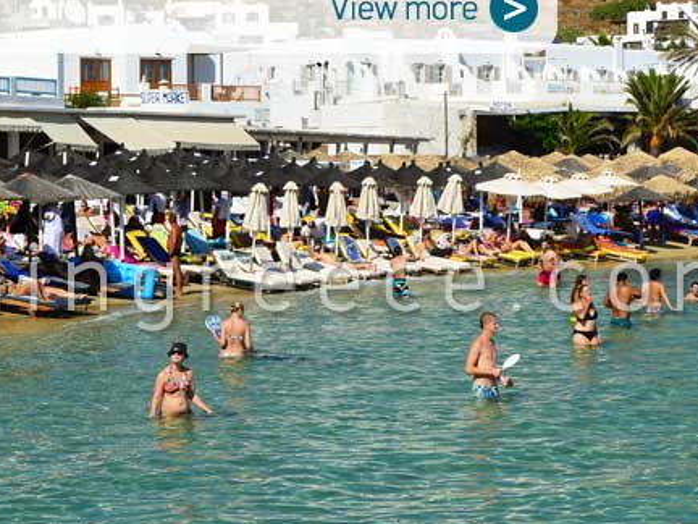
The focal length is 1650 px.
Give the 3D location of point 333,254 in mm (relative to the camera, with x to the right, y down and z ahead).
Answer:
(-293, -138, 31325)

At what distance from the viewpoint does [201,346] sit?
2172cm

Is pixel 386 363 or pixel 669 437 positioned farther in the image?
pixel 386 363

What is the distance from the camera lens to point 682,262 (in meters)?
36.3

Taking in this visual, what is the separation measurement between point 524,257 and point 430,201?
286cm

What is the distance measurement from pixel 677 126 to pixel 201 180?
3134 cm

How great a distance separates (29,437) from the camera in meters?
15.7

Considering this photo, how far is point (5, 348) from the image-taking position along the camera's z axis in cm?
2106

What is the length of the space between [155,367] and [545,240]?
17.6 metres

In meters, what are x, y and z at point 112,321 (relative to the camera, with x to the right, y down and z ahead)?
(-3.48, 0.87, 24.05)

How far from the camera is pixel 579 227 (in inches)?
1452

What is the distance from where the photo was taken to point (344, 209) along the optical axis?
31.4 metres

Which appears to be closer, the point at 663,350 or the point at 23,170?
the point at 663,350

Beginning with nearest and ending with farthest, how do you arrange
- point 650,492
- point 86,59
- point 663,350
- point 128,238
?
point 650,492 → point 663,350 → point 128,238 → point 86,59

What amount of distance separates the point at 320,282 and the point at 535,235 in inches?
360

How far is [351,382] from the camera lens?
19372 millimetres

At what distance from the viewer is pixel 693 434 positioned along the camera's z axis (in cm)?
1653

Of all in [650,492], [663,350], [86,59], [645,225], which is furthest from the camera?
[86,59]

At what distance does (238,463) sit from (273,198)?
70.3 feet

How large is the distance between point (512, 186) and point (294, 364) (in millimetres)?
16342

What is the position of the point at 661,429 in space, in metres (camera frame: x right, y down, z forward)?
(3.11, 1.67, 16.71)

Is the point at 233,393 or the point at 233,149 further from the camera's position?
the point at 233,149

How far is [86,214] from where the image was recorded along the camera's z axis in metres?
33.3
